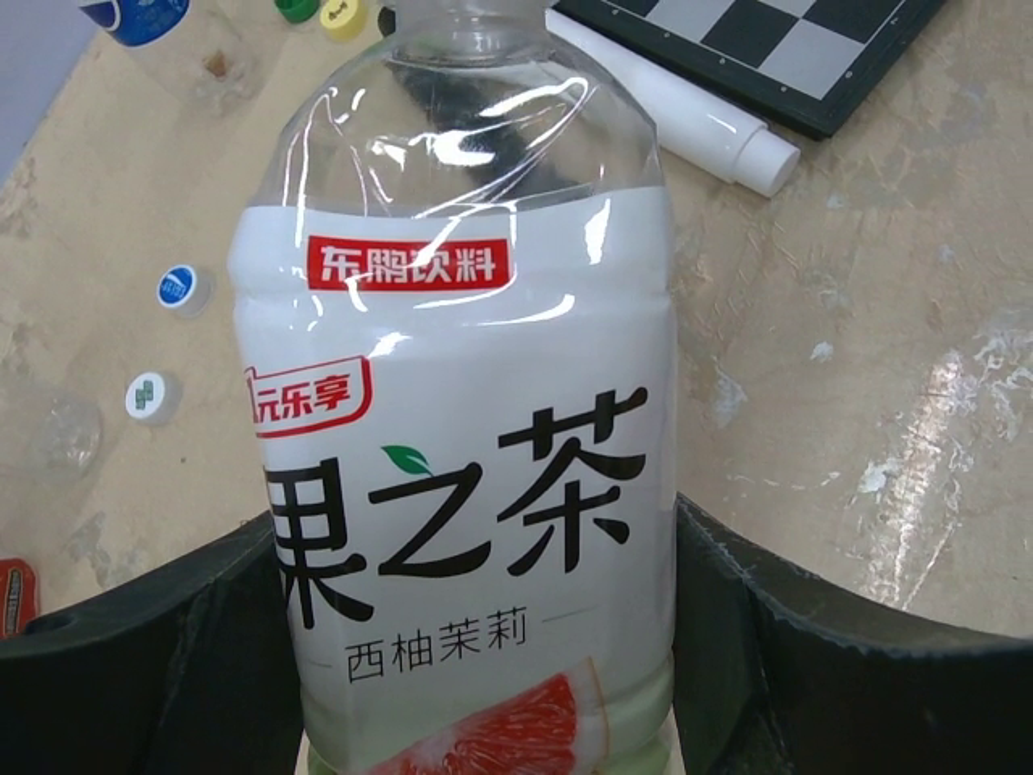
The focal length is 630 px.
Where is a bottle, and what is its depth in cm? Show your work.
Location: (449, 257)
Edges: (249, 387), (673, 387)
Apparent size = 673 − 249 = 424 px
Physical size ≈ 6.1 cm
Distance from the camera = focal length × physical size ÷ apparent size = 630 × 6.1 ÷ 424 = 9.1 cm
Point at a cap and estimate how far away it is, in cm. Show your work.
Location: (152, 396)
Edges: (143, 424), (160, 373)
Apparent size = √((160 − 143)² + (424 − 373)²) = 54 px
Physical size ≈ 3.1 cm
Distance from the camera = focal length × physical size ÷ apparent size = 630 × 3.1 ÷ 54 = 36.2 cm
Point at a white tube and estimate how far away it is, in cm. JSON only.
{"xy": [704, 129], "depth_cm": 30.1}
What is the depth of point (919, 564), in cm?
25.0
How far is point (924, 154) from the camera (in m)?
0.297
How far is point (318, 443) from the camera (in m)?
0.087
